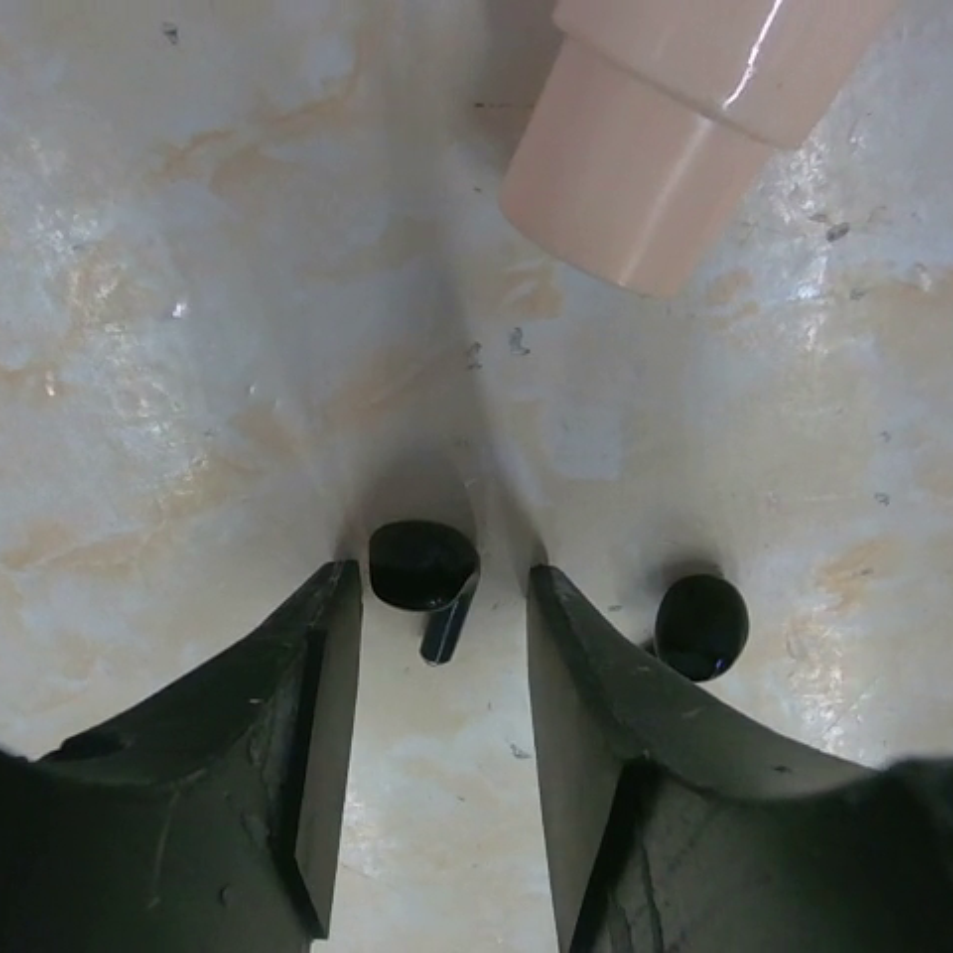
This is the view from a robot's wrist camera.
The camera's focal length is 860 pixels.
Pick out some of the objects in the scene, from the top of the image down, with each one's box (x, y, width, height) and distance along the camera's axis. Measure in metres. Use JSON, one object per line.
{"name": "beige plastic cup", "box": [500, 0, 395, 298], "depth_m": 0.086}
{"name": "small black knob", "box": [369, 520, 109, 145], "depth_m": 0.144}
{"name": "small black knob", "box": [653, 574, 96, 109], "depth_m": 0.143}

